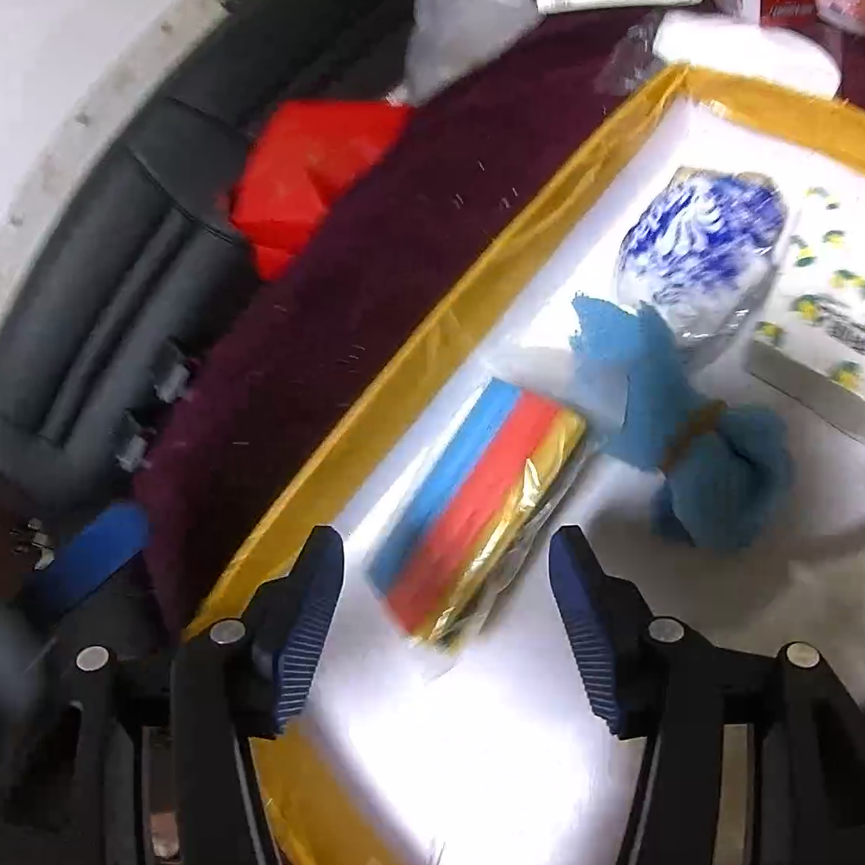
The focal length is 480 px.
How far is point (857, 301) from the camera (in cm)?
10.1
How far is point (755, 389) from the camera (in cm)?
13.1
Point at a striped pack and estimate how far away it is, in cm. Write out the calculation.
Pixel: (481, 501)
Endpoints: (425, 477), (526, 547)
Size in the image = √((526 - 425)² + (547 - 477)²) = 123 px
Real size ≈ 3.8 cm
Distance = focal length · real size / size in the image = 480 · 3.8 / 123 = 14.8 cm
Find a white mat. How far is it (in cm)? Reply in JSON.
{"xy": [449, 783], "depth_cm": 12.9}
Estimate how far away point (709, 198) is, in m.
0.131
